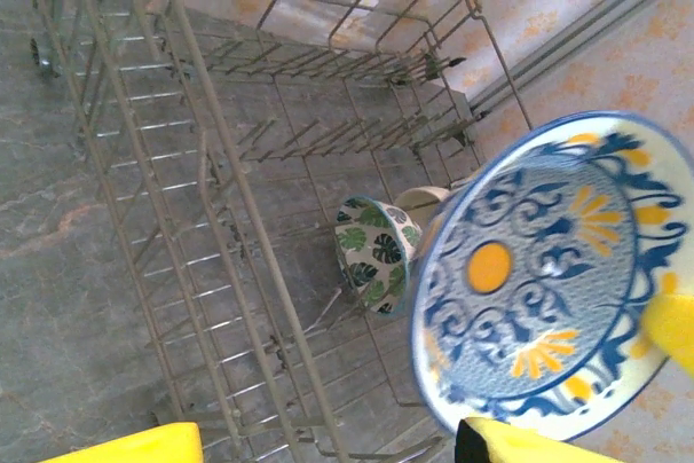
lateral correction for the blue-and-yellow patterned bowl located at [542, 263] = right
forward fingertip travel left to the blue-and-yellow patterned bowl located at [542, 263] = 11 cm
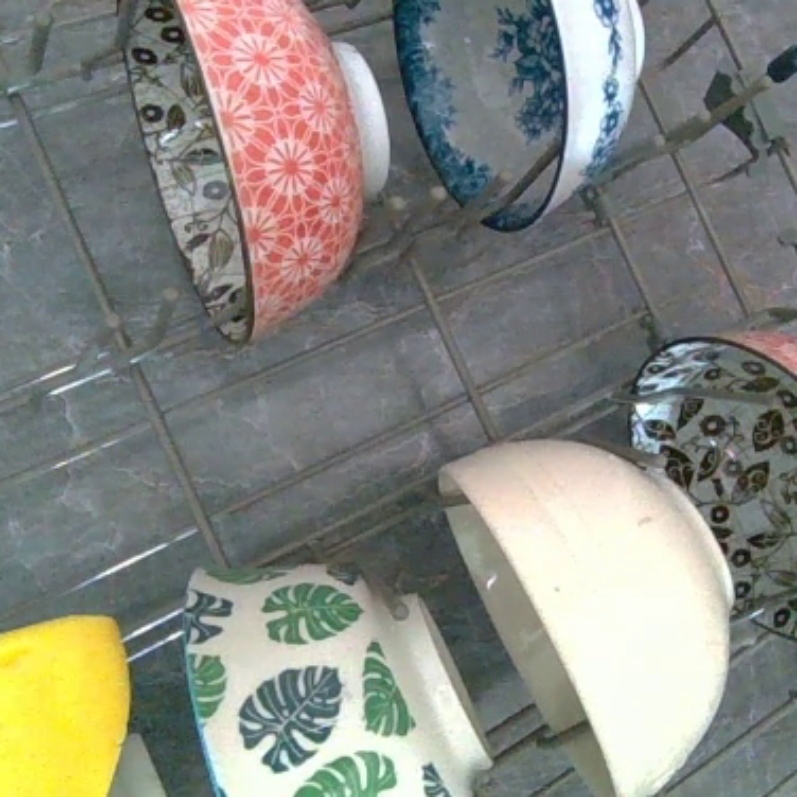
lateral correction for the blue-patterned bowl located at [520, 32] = right
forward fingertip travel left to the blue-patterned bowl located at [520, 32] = 27 cm
